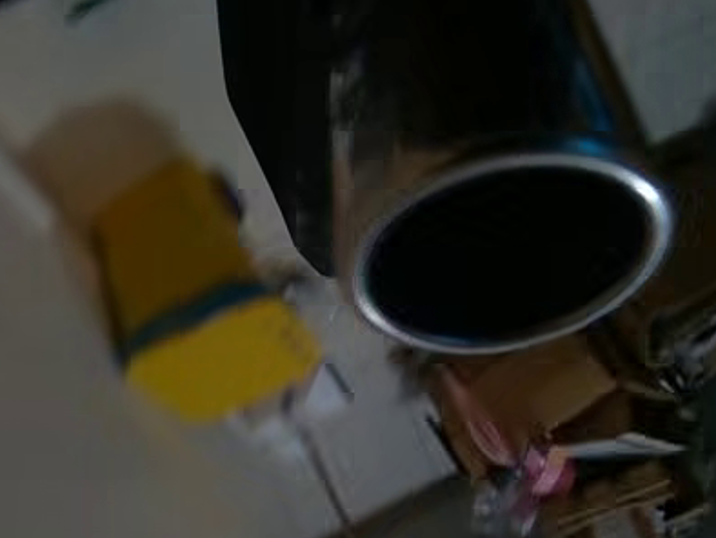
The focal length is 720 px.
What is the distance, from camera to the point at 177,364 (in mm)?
802

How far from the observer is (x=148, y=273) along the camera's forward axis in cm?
83.4

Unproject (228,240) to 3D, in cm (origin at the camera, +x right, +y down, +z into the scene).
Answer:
(-15.1, -3.2, 83.6)

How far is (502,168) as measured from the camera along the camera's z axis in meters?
0.081

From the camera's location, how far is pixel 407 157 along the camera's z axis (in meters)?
0.082

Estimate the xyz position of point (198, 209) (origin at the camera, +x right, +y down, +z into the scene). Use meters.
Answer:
(-0.192, -0.070, 0.866)

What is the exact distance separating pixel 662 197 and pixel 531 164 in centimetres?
2.1

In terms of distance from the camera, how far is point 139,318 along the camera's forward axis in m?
0.801

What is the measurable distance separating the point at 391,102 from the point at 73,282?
29.57 inches

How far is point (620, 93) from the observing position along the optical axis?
0.089 metres

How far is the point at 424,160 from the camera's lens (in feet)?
0.267

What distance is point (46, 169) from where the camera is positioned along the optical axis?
0.850 metres

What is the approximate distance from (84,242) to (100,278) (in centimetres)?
4.9

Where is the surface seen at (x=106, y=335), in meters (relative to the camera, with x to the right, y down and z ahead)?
(-0.280, 0.073, 0.781)

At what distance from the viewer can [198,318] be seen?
0.775 meters
